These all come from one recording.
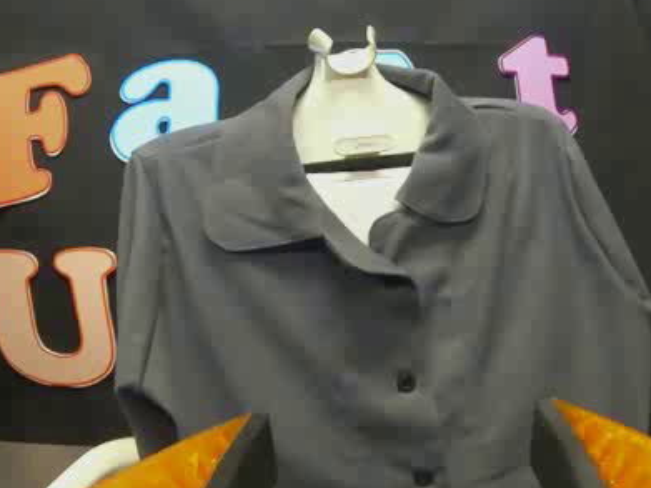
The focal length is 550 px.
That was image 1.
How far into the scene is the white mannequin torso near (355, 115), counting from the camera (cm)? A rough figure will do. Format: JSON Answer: {"answer_cm": 47}
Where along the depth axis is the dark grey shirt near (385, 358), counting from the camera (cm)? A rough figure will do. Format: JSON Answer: {"answer_cm": 42}
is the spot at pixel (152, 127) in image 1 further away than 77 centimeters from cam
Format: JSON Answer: {"answer": true}
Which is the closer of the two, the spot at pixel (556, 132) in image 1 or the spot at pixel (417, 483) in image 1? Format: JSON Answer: {"answer": "spot at pixel (417, 483) in image 1"}
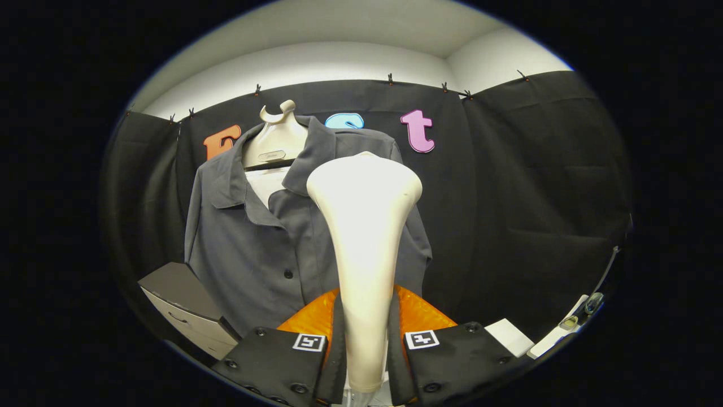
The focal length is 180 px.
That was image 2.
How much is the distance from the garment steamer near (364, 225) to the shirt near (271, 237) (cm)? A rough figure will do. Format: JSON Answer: {"answer_cm": 20}
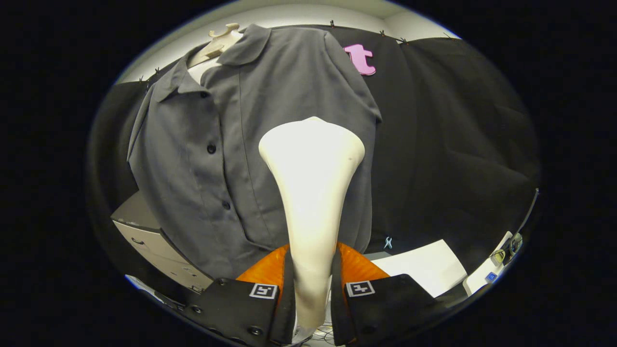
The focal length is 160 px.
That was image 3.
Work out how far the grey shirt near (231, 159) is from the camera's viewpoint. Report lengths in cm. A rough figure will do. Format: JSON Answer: {"answer_cm": 20}
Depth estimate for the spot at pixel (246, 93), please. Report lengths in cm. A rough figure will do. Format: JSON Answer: {"answer_cm": 17}
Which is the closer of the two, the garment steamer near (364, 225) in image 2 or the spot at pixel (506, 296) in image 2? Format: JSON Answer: {"answer": "garment steamer near (364, 225) in image 2"}
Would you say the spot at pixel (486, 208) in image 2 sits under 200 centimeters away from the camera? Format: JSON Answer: {"answer": true}
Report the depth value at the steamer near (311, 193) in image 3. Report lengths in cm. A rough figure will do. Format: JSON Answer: {"answer_cm": 12}
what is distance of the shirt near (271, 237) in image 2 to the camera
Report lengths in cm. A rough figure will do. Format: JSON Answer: {"answer_cm": 26}
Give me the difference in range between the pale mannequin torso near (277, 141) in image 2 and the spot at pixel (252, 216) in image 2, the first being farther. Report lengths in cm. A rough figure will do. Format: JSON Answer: {"answer_cm": 5}
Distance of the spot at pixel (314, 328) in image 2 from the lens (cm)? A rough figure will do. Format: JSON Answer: {"answer_cm": 8}
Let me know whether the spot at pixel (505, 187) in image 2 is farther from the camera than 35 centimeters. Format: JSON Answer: {"answer": true}
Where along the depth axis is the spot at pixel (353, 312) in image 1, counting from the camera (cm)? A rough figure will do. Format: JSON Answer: {"answer_cm": 43}
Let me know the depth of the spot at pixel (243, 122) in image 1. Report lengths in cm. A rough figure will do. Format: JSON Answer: {"answer_cm": 46}
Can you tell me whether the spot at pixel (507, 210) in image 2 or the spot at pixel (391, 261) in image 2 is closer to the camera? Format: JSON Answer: {"answer": "spot at pixel (391, 261) in image 2"}
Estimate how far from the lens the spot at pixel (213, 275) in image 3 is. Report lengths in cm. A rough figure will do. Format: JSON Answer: {"answer_cm": 25}
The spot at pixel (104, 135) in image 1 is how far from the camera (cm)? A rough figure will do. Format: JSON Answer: {"answer_cm": 106}
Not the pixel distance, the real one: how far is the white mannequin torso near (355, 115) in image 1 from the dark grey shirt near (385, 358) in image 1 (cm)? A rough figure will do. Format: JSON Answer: {"answer_cm": 24}
